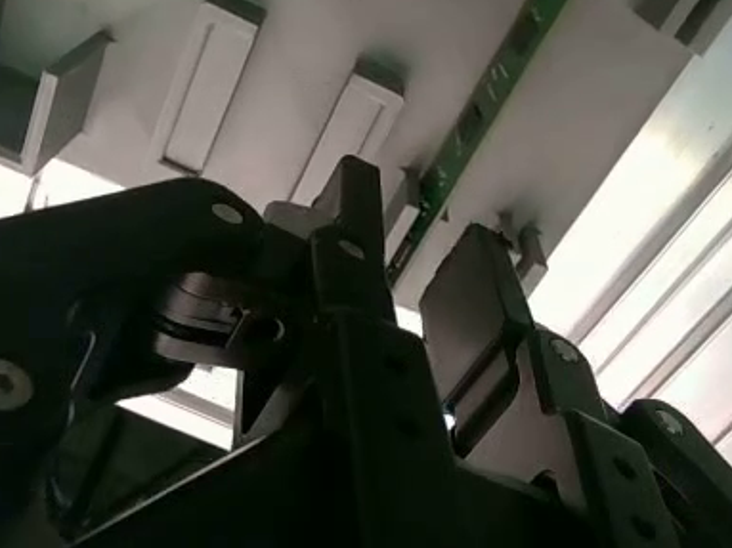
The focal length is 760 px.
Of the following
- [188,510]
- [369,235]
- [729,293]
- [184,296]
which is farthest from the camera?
[729,293]

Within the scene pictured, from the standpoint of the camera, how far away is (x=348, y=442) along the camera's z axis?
3.07 inches

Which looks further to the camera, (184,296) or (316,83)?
(316,83)

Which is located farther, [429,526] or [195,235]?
[195,235]

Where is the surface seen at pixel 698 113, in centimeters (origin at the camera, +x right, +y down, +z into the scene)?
(10.7, -5.1, 24.2)

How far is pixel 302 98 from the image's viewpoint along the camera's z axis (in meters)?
0.237

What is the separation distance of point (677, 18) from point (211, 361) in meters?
0.160

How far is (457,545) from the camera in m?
0.071

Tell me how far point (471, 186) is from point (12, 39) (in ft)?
0.499

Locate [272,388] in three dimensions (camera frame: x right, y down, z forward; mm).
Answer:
(-14, 17, 111)

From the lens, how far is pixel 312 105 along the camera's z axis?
0.237 m

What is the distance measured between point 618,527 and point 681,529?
3.4cm

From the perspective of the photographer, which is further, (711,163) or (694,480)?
(711,163)

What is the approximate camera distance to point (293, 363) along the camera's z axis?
0.338ft

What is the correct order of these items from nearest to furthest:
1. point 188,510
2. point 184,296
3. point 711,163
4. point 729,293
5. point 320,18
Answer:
point 188,510 < point 184,296 < point 320,18 < point 711,163 < point 729,293

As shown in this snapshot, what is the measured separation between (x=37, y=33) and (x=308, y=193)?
9.7 cm

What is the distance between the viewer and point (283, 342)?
0.369 ft

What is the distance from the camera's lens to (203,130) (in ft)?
0.774

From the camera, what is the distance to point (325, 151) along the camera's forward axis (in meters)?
0.238

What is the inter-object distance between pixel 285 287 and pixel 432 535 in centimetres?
5.0

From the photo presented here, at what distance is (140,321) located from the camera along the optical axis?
10.2cm

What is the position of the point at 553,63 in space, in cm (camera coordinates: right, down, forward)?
(5.6, -6.3, 22.8)

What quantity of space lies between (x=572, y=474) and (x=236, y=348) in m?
0.049
